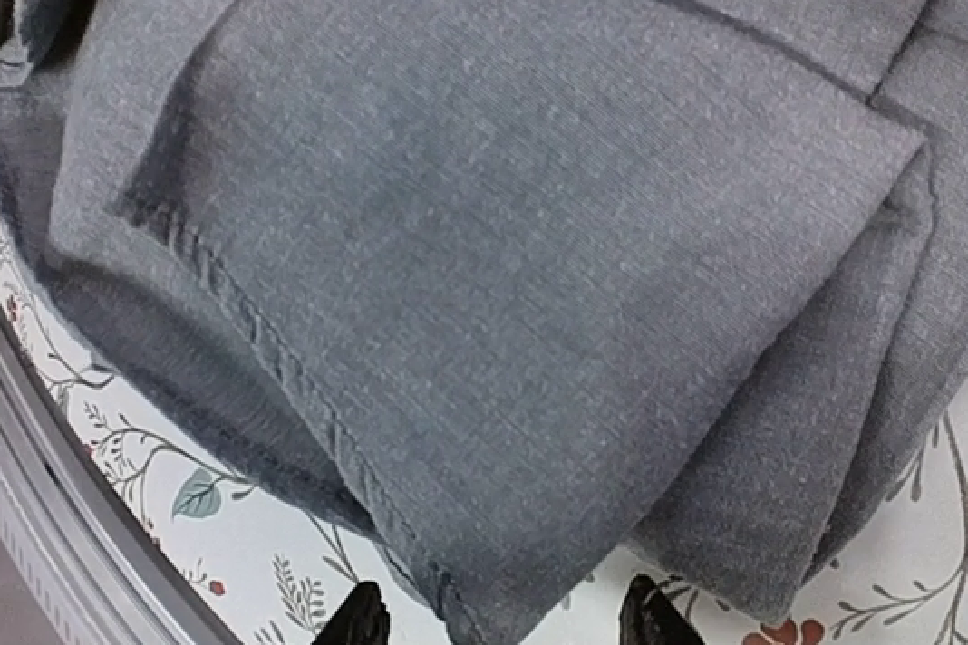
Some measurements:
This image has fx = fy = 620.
**Tell me if the tool tip is pointed at the grey cloth at (550, 212) with no more than 3 centimetres of miss. Return a boolean.**
false

